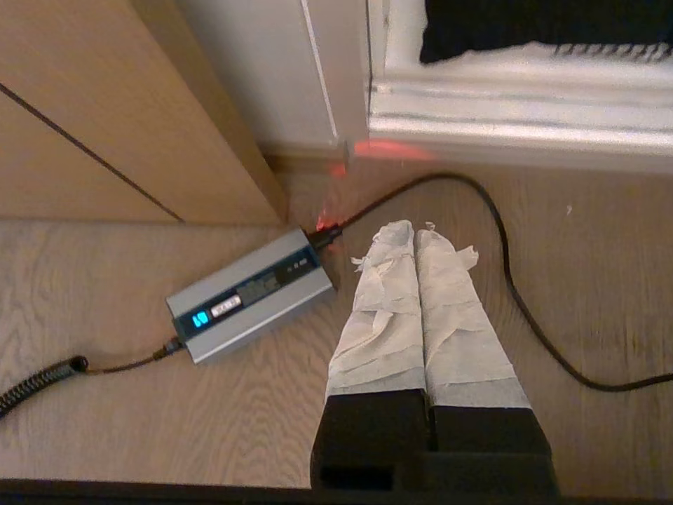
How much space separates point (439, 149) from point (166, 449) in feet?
2.013

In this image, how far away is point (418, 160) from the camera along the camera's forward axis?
2.477 feet

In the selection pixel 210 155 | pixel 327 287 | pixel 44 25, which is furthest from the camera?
pixel 327 287

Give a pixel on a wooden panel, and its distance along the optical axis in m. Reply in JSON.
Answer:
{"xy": [57, 105], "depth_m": 0.420}

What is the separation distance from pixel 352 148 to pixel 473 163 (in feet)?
0.658

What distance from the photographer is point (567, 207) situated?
714 mm

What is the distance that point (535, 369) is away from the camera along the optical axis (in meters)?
0.654

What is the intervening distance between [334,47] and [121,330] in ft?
1.733

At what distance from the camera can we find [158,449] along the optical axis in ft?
2.237

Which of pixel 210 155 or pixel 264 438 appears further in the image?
pixel 264 438

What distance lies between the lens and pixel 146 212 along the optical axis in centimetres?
70.1

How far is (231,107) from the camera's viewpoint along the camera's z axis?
0.476m

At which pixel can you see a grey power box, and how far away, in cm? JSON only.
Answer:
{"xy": [254, 294], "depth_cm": 67.0}

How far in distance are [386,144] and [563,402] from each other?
0.471m

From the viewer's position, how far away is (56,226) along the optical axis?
78.9cm

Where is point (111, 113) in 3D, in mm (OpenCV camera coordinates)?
(-203, -126, 427)

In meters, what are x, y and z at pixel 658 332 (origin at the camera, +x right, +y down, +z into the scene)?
(0.480, 0.118, 0.651)

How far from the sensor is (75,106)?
1.380 ft

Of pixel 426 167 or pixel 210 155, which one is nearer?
pixel 210 155
